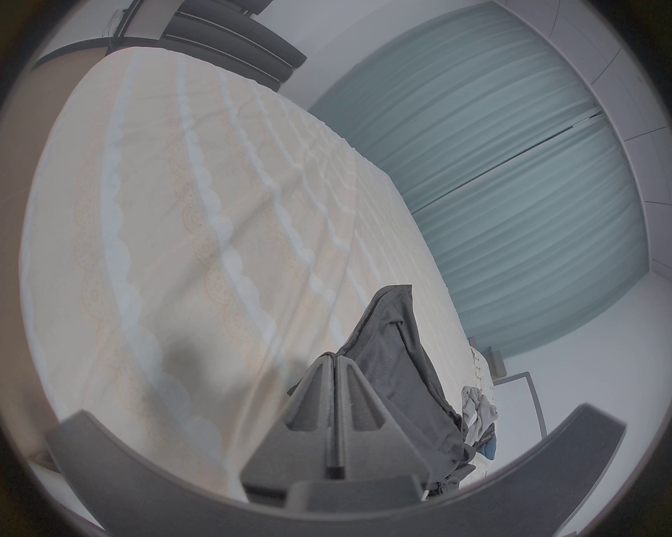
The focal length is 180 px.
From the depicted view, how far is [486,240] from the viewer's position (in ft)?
3.853

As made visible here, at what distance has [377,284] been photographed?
290 millimetres

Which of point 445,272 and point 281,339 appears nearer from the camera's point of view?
point 281,339

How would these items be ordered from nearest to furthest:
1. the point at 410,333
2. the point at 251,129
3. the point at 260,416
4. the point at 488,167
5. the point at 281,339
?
the point at 260,416 → the point at 281,339 → the point at 251,129 → the point at 410,333 → the point at 488,167

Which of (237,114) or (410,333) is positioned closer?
(237,114)

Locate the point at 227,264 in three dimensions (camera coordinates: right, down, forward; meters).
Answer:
(-0.080, -0.002, 0.121)

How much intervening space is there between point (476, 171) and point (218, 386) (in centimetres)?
173.6

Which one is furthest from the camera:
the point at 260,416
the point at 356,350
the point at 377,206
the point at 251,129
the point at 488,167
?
the point at 488,167

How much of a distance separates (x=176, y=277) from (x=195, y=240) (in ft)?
0.100

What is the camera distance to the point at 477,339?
1.439 metres

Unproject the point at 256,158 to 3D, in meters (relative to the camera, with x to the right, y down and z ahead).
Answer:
(-0.096, -0.133, 0.189)

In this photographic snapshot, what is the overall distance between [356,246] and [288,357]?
0.659 feet

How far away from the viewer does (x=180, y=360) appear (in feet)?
0.247

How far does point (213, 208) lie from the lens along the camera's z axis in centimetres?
12.6

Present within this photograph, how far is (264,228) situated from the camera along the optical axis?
16.1cm

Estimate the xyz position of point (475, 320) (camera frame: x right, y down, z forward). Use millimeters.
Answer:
(1265, 480, 1355)

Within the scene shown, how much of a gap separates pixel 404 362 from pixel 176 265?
12.01 inches

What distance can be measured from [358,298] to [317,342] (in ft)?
0.315

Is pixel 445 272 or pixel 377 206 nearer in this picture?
pixel 377 206

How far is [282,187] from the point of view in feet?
0.667

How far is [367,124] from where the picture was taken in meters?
1.400

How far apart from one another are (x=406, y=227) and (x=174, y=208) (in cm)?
80.8

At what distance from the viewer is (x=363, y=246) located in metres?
0.306
